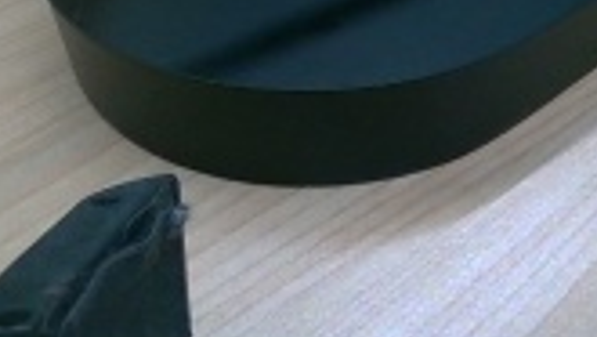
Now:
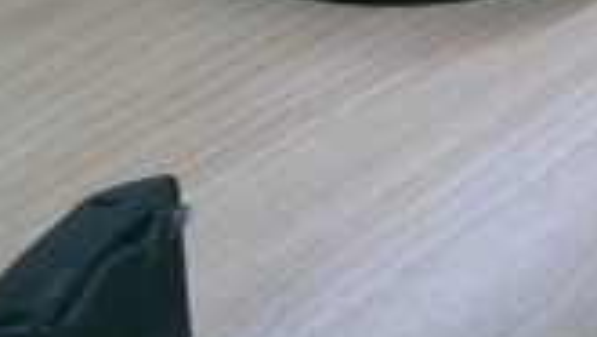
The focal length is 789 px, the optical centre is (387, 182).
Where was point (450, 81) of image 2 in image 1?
[374, 276]
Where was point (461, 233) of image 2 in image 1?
out of view
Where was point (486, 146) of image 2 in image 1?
out of view
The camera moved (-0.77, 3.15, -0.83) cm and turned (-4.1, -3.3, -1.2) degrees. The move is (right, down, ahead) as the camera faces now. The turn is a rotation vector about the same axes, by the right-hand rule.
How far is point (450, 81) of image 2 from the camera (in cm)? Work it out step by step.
Same point in image 1: (374, 276)
Lens distortion: small
Corrected for the turn = (374, 276) rotated by (4.1, 3.3, 1.2) degrees = (418, 219)
Shift in y = 219 - 81 = 138 px
Pixels from centre = 219 - 182 = 37 px
Depth = (focal length · move down - pixels from centre · move ahead) / shift = (789 · 3.15 - 37 · (-0.83)) / 138 = (2485.35 - (-30.71)) / 138 = 2516.06 / 138 = 18.2 cm
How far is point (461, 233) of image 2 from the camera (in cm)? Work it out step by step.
Same point in image 1: out of view, so can't triangulate
Depth ≈ 15.5 cm
